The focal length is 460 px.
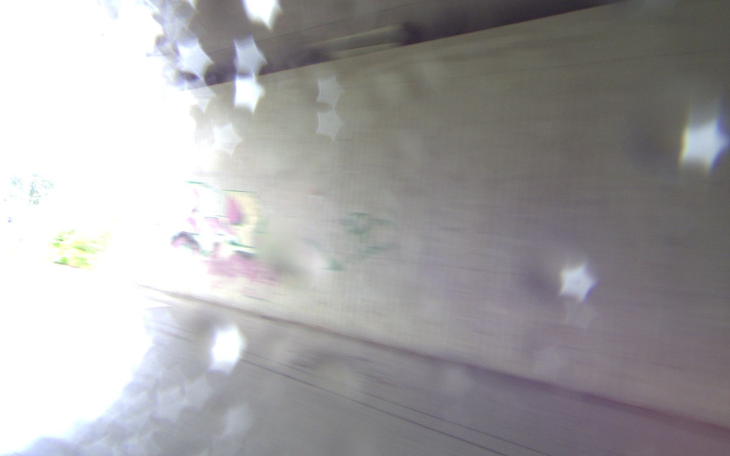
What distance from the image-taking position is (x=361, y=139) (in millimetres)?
6913

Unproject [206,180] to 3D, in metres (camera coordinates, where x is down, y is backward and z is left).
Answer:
(-0.84, -8.57, 2.93)

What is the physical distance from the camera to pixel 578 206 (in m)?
5.39

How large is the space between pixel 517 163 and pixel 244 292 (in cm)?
478

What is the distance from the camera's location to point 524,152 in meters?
5.75

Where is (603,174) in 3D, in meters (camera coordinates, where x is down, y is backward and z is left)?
(-0.57, -5.29, -2.67)

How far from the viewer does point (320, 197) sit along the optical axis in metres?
7.19

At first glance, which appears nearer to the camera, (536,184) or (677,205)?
(677,205)

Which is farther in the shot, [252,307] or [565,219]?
[252,307]

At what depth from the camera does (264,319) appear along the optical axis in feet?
23.8

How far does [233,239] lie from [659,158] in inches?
249

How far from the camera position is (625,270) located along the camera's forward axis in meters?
5.08

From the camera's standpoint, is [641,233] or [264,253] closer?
[641,233]

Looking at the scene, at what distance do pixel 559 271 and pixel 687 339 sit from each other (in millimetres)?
1373

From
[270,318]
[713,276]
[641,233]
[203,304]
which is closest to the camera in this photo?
[713,276]

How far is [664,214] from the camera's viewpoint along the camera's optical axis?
4.96 meters

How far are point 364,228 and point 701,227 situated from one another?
3.97 m

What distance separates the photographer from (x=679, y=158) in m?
4.93

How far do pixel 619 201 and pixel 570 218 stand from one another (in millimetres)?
518

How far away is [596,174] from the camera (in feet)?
17.5

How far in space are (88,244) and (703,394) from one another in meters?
13.1

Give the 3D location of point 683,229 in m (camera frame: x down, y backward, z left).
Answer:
(0.02, -4.88, -3.30)

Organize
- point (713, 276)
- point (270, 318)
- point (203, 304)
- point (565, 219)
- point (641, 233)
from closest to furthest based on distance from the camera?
point (713, 276) < point (641, 233) < point (565, 219) < point (270, 318) < point (203, 304)
